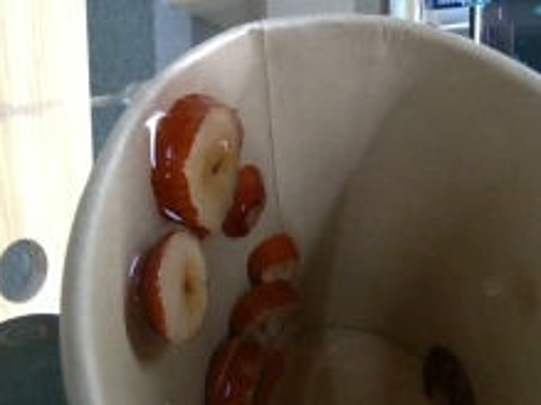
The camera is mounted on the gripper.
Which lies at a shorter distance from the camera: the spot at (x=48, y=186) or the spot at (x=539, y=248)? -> The spot at (x=539, y=248) is the nearer one.
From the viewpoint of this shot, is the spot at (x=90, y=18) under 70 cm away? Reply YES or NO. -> NO
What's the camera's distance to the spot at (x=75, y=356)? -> Roughly 6 cm.
